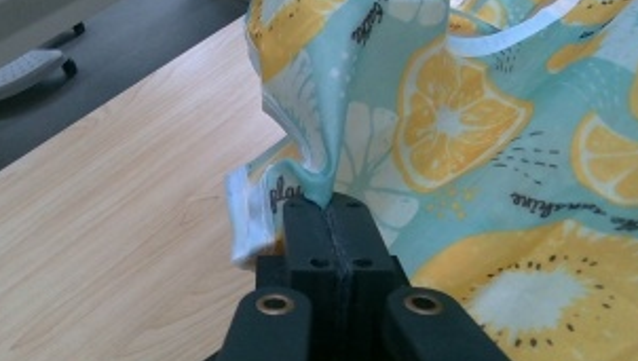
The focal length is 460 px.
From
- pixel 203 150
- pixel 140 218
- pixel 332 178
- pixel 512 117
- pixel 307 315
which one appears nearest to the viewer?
pixel 307 315

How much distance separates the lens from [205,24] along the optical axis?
1742 millimetres

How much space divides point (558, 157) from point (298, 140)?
10.8 cm

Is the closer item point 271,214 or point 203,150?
point 271,214

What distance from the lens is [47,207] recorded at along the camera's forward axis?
1.088 feet

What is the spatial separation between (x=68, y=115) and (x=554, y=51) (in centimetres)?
161.8

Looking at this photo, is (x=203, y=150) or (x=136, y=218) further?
(x=203, y=150)

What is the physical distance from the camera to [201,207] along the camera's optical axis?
30.7 centimetres

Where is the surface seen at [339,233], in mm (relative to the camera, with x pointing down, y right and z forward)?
(11, 4, 95)

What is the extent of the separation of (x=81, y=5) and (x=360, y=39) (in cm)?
139.3

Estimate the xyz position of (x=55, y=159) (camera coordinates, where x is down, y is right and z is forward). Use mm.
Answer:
(-18, -224, 371)

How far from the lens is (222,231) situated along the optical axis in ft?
0.948

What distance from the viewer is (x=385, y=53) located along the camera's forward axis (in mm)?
141

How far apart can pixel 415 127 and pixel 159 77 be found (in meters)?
0.328

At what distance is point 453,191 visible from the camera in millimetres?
174

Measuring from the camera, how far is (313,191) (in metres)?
0.121

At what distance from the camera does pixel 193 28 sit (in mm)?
1743

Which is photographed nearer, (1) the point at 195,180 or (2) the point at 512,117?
(2) the point at 512,117

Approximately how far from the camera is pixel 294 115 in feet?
0.424

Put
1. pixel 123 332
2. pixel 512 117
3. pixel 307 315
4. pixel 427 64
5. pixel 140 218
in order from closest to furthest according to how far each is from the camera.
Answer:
pixel 307 315 < pixel 427 64 < pixel 512 117 < pixel 123 332 < pixel 140 218

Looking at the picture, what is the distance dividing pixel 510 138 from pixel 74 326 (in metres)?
0.253

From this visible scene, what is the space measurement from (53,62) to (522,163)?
182.2cm

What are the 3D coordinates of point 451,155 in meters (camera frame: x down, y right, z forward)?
(-0.009, 0.049, 0.179)
